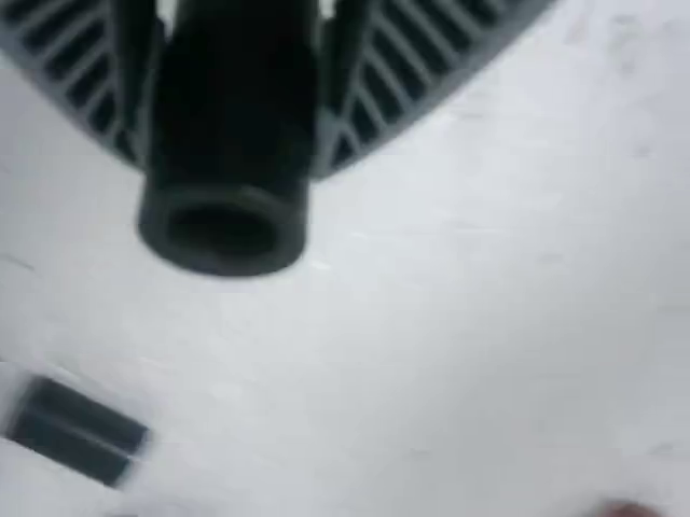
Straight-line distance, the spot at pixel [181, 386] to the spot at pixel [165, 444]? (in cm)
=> 2.8 cm
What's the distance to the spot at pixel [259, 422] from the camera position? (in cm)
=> 23.6 cm
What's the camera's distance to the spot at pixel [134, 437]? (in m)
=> 0.241 m
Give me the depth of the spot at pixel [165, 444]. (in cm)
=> 23.8 cm
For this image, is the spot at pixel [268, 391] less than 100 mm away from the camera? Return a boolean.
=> False
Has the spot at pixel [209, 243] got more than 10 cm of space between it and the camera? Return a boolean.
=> False
